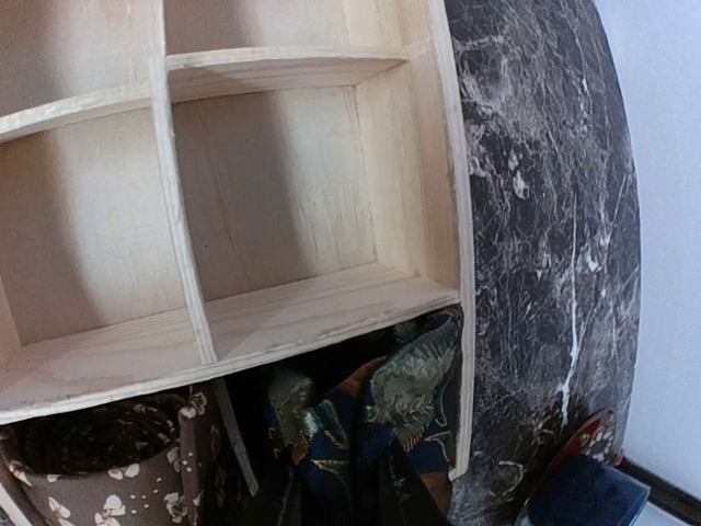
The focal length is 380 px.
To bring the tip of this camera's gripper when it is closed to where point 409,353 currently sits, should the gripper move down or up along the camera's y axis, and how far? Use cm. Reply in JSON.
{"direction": "up", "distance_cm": 2.9}

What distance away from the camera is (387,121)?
124mm

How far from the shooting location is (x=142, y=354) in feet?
0.299

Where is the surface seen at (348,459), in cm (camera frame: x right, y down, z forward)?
(0.2, 4.1, 7.2)

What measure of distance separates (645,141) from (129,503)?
417 mm

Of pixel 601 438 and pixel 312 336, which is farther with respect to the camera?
pixel 601 438

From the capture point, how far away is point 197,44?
111mm

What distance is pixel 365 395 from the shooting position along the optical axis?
0.081 metres

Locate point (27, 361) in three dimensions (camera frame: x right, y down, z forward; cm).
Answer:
(-10.0, 3.1, 8.9)

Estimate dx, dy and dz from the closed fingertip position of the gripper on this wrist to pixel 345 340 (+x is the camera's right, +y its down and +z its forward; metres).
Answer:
(0.001, -0.031, 0.010)

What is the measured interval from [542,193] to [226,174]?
17.5cm

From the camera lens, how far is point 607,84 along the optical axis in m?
0.218

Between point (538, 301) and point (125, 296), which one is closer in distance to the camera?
point (125, 296)

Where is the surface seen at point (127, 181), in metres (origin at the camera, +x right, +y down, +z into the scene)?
(-0.072, -0.028, 0.111)

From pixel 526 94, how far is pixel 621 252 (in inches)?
6.89

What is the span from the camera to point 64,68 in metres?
0.093

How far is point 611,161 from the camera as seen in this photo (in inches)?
9.04

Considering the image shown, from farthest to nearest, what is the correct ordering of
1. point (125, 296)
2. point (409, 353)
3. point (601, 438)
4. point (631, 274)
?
point (601, 438) > point (631, 274) > point (125, 296) > point (409, 353)

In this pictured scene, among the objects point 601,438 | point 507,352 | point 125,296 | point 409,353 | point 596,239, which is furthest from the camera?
point 601,438

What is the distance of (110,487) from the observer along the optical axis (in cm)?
6.4

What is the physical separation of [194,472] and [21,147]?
0.118 meters

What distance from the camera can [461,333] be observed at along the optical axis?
10.7 centimetres

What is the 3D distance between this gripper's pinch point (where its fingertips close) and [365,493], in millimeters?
20

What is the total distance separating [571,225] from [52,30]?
29.0 cm

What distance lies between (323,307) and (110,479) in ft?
0.249

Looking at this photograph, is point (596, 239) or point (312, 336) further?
point (596, 239)

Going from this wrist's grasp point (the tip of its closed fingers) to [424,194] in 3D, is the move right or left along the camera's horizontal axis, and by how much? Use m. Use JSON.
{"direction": "right", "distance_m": 0.026}
